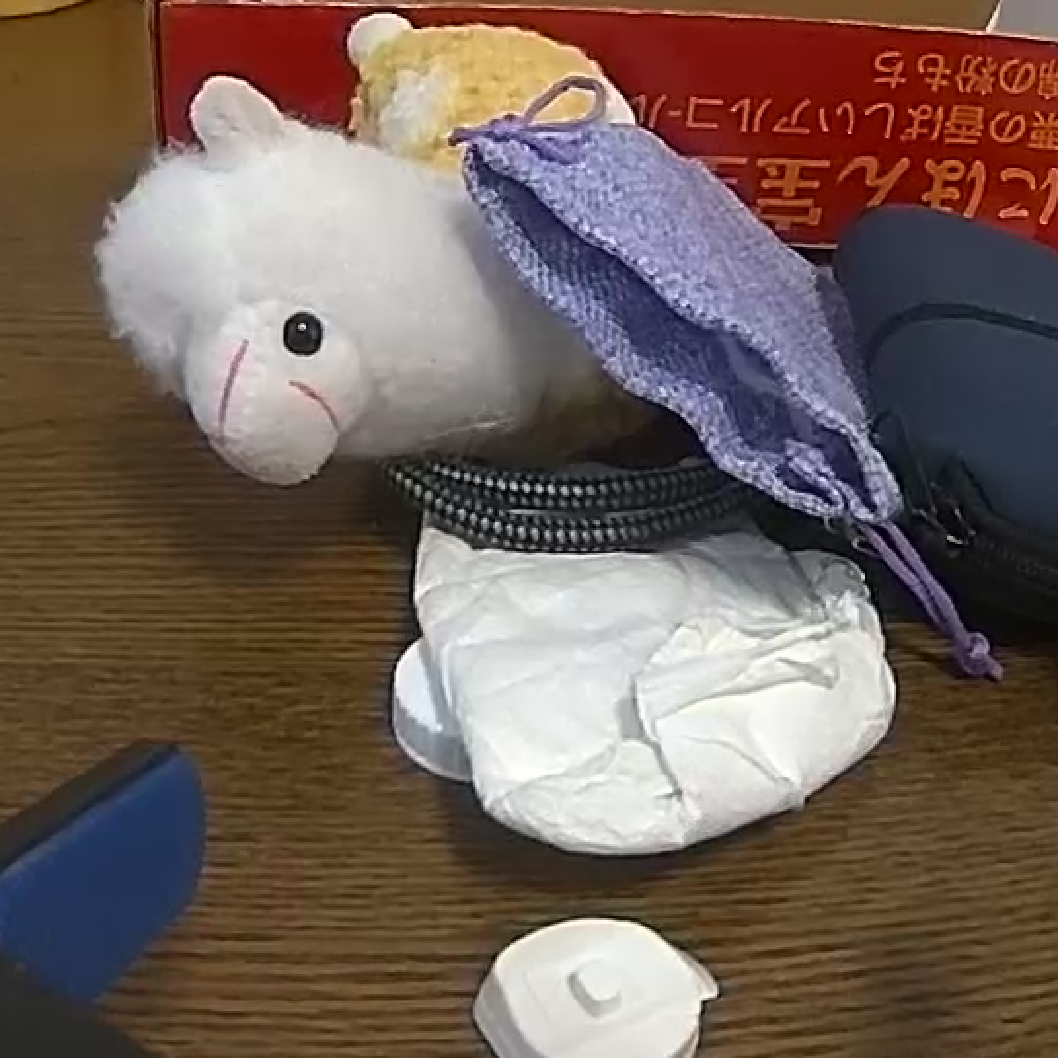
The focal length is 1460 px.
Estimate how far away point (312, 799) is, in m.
0.212
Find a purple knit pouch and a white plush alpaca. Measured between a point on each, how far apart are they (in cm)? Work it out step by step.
Purple knit pouch: pixel (630, 240), depth ≈ 23.3 cm
White plush alpaca: pixel (304, 283), depth ≈ 22.4 cm
Difference across the image ≈ 5.1 cm
Depth difference = 23.3 - 22.4 = 0.9 cm
Straight-line distance = sqrt(difference across the image^2 + depth difference^2) = sqrt(5.1^2 + 0.9^2) = 5.2 cm
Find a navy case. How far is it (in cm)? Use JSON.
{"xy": [1041, 451], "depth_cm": 25.3}
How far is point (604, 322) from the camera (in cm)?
23.0
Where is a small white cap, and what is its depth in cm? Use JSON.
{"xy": [585, 1014], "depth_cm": 17.2}
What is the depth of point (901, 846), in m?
0.215
